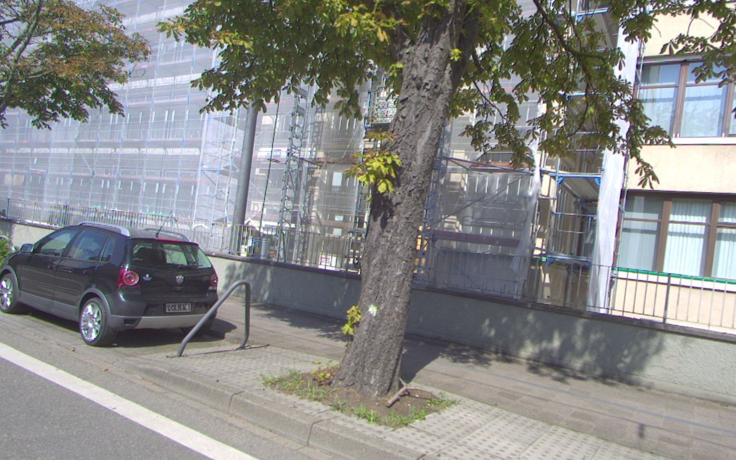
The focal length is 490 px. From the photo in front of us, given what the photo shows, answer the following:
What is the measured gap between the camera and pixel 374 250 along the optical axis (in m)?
4.92

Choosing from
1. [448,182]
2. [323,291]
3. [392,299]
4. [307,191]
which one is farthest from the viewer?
[307,191]

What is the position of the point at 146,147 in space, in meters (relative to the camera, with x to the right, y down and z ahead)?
(-11.97, -4.29, 28.44)

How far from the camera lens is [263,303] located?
1145 centimetres

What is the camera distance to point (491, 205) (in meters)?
13.2

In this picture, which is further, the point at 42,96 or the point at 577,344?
the point at 42,96

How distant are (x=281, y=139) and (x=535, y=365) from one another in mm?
13067

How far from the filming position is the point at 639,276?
14.8 m

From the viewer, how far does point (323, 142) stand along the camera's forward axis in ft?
61.4

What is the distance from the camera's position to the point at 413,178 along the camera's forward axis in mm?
4814

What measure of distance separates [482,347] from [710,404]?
11.3 feet

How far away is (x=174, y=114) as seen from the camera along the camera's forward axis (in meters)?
27.4

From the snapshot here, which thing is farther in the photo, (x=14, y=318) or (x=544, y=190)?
(x=544, y=190)

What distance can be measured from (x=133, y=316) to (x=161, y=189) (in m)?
22.5

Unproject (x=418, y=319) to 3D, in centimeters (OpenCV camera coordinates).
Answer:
(96, 164, 920)

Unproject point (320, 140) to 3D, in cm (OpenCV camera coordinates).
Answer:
(-172, -320, 1881)

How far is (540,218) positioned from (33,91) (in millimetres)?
12835

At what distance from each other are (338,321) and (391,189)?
5817 mm

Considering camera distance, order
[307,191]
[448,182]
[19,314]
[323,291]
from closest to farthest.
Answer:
1. [19,314]
2. [323,291]
3. [448,182]
4. [307,191]

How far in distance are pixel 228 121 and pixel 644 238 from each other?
1578 centimetres

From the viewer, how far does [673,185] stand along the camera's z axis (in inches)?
577

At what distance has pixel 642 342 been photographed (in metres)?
6.94

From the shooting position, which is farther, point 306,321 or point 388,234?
point 306,321
